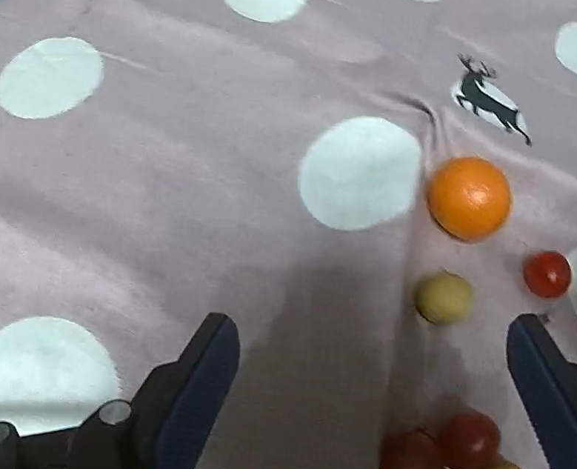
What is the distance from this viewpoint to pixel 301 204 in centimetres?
22.7

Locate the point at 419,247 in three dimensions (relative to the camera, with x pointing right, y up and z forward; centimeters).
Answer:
(6.9, -0.7, 23.3)

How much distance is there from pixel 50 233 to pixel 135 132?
0.236ft

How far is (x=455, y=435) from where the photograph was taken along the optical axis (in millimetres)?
162

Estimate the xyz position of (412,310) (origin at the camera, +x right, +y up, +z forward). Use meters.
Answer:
(0.059, -0.037, 0.212)

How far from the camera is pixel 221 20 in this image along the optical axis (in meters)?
0.291

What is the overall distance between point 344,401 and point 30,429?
119 mm

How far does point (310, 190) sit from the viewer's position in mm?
230

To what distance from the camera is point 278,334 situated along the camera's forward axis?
18.7cm

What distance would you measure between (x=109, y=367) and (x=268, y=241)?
0.305 feet

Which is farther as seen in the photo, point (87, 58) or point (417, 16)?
point (417, 16)

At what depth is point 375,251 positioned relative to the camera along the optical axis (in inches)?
7.78

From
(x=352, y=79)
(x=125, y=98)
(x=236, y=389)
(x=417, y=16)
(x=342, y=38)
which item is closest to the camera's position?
(x=236, y=389)

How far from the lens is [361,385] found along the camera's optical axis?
16.0 centimetres

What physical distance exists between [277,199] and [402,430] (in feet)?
0.406

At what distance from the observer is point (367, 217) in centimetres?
21.1

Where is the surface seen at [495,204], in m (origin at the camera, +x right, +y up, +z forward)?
(0.106, 0.015, 0.218)

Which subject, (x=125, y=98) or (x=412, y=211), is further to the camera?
(x=125, y=98)

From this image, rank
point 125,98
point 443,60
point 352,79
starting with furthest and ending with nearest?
point 443,60 → point 352,79 → point 125,98

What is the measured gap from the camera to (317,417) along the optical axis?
0.157 meters

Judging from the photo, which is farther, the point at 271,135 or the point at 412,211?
the point at 271,135

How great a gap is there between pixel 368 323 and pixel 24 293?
0.147 metres

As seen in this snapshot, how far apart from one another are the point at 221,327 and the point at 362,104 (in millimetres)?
180
